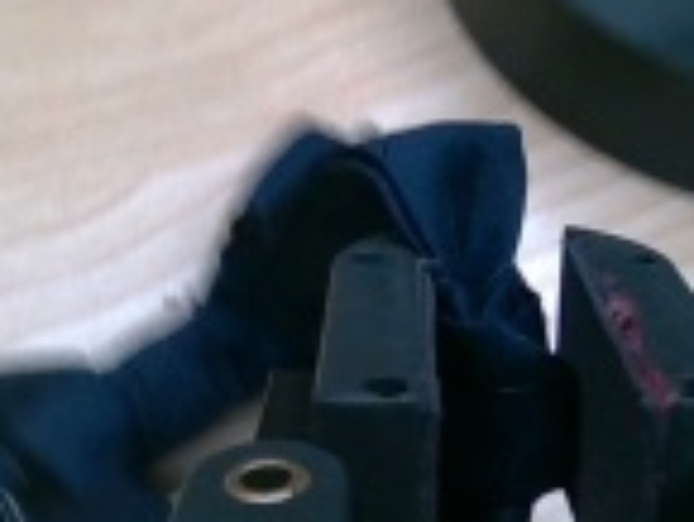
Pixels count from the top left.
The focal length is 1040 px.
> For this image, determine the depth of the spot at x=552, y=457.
94 millimeters.
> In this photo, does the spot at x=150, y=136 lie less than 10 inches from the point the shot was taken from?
Yes.
